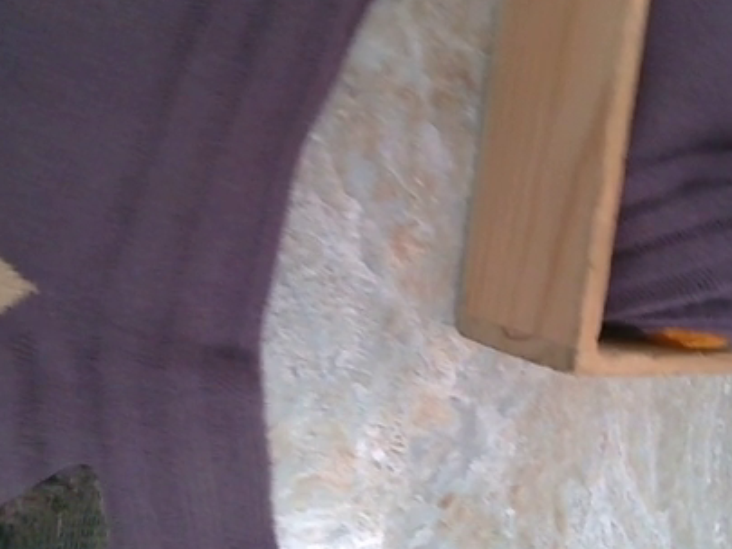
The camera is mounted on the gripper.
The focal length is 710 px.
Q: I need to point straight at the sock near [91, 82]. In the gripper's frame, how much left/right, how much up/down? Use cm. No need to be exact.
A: Left: 7 centimeters, then up: 4 centimeters
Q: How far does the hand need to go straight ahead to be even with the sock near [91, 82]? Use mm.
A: About 66 millimeters
